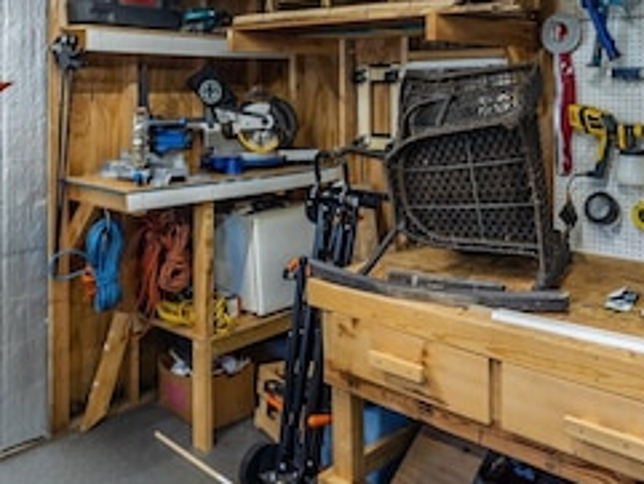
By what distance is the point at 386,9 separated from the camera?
233 centimetres

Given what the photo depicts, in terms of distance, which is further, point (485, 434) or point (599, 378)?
point (485, 434)

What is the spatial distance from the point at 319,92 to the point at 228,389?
160 cm

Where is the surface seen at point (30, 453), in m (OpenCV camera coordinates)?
(-1.28, 0.89, 3.31)

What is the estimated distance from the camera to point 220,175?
323 cm

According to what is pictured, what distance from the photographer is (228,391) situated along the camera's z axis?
11.1 feet

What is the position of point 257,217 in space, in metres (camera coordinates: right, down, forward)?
(-0.29, -0.14, 3.23)

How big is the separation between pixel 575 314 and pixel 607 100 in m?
0.93

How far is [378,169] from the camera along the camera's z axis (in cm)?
340

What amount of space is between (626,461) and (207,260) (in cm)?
198

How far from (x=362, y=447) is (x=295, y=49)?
196 centimetres

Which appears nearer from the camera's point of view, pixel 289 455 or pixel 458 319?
pixel 458 319

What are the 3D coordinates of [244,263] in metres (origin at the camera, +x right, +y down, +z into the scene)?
(-0.36, 0.07, 3.31)

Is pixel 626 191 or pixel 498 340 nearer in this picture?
pixel 498 340

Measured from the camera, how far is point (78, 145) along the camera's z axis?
10.8ft

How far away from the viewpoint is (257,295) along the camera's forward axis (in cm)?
332

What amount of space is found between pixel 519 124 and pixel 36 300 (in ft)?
8.03

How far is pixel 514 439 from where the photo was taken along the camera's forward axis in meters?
1.85

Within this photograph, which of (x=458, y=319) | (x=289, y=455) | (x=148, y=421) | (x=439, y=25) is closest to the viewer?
(x=458, y=319)

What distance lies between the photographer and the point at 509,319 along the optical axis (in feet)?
5.75

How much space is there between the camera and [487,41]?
97.8 inches

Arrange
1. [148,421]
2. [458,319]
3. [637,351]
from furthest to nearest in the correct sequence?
[148,421], [458,319], [637,351]

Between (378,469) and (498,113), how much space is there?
4.76 ft
